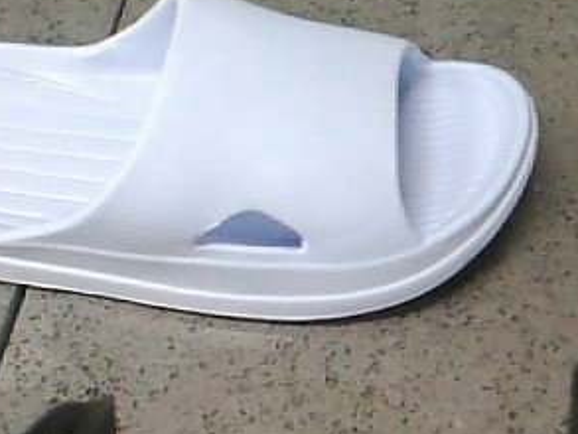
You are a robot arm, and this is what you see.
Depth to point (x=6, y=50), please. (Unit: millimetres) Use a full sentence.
The camera sees point (x=6, y=50) at a depth of 338 mm.
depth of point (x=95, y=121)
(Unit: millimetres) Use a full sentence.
In camera coordinates, point (x=95, y=121) has a depth of 327 mm.
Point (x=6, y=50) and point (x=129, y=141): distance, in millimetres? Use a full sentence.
The distance separating point (x=6, y=50) and point (x=129, y=141) is roughly 58 mm.
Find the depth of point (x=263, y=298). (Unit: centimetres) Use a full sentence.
From where the picture was taken, point (x=263, y=298) is about 29.2 cm away.
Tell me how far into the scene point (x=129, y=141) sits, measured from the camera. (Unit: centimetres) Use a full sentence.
The camera sees point (x=129, y=141) at a depth of 32.1 cm.
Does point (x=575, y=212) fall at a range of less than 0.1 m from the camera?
No.
